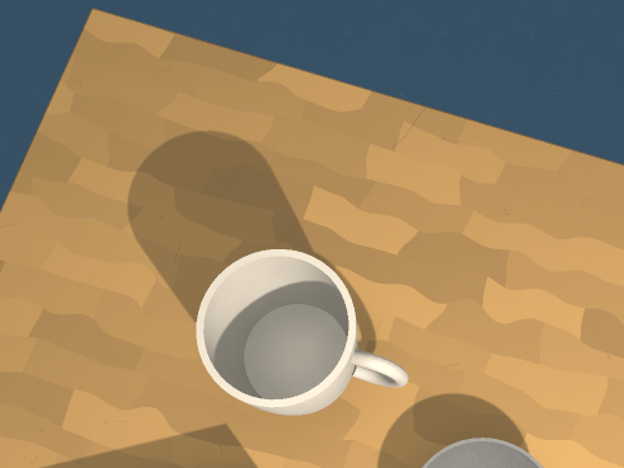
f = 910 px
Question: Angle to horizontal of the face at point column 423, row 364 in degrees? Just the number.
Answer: 0

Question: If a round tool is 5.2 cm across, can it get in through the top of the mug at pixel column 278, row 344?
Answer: Yes

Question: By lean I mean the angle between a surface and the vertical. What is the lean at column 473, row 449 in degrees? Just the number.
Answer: 30

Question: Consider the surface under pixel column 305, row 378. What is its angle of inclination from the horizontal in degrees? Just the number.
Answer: 0

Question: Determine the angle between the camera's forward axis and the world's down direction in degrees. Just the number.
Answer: 16

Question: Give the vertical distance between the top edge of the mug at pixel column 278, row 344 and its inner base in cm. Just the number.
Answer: 12.7

